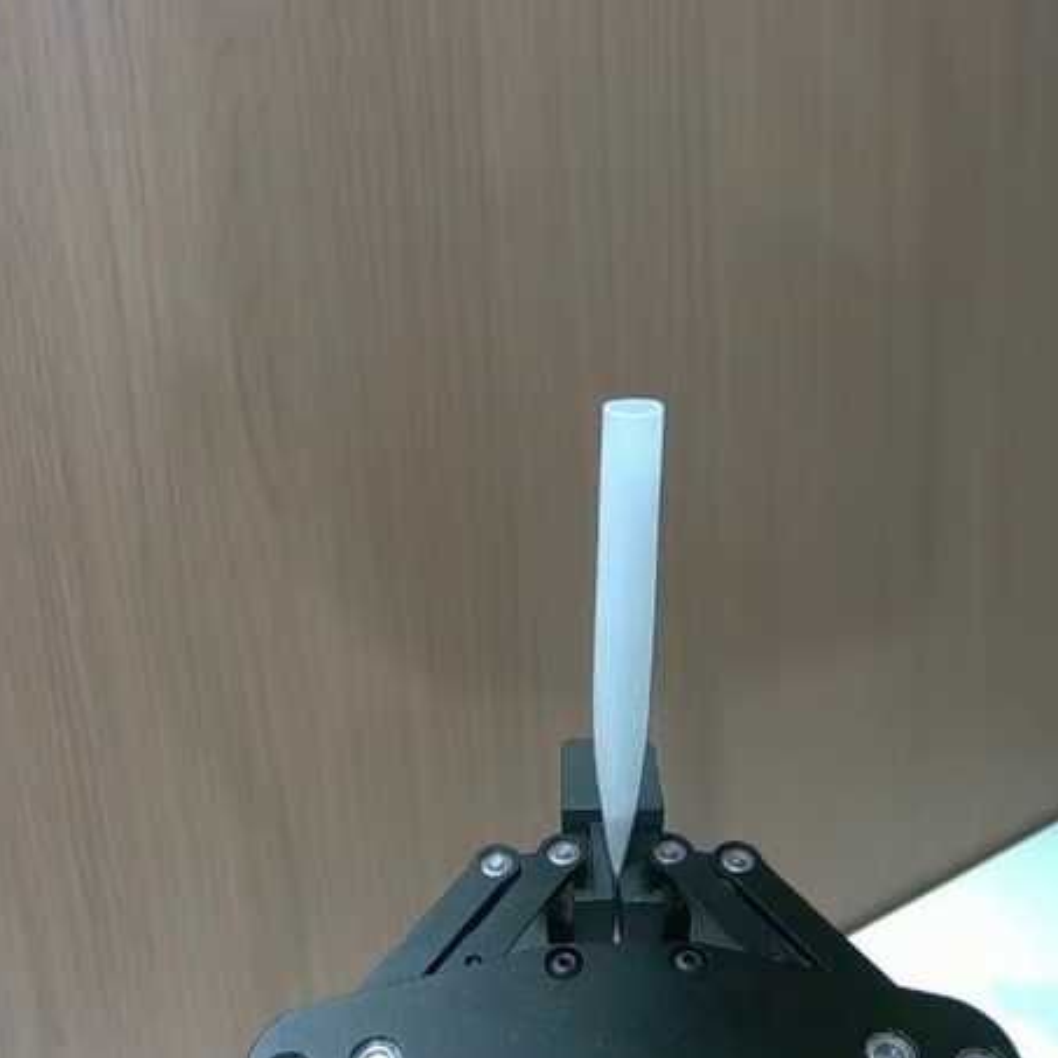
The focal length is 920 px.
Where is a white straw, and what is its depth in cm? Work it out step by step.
Location: (629, 421)
Edges: (614, 865), (633, 400)
Apparent size = sqrt((633 - 614)^2 + (865 - 400)^2) = 465 px
Actual size: about 8.0 cm
Distance from the camera = focal length * actual size / apparent size = 920 * 8.0 / 465 = 15.8 cm
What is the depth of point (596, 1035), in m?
0.12
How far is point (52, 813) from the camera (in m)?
0.31
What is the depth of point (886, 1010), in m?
0.13
